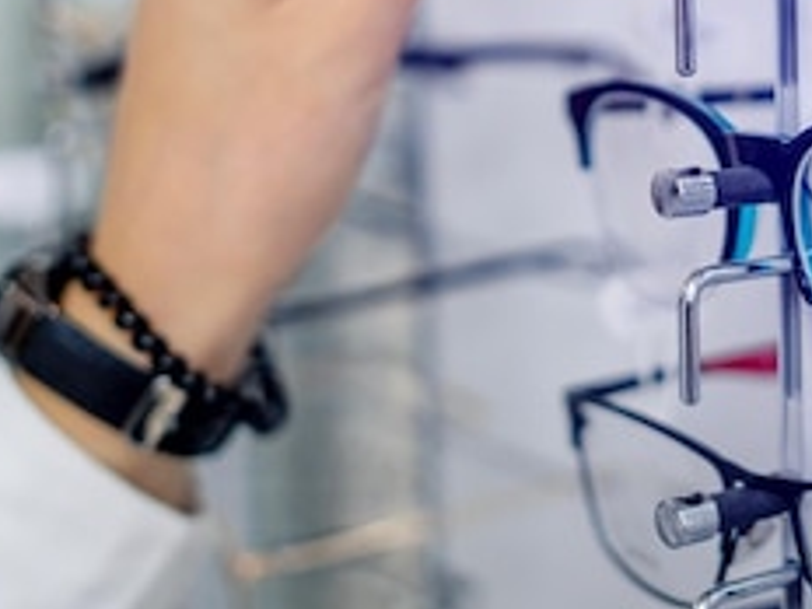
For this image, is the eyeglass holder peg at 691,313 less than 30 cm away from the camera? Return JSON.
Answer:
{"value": false}
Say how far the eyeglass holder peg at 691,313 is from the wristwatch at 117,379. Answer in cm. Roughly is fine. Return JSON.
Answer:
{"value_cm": 14}
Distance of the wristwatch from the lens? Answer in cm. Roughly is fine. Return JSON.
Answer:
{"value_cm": 56}
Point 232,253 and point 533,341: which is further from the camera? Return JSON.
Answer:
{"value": "point 533,341"}
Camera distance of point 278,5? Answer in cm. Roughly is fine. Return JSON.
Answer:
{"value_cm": 56}
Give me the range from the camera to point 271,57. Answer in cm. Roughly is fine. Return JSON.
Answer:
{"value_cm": 56}
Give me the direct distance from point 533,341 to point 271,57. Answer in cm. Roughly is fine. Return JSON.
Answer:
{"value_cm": 22}
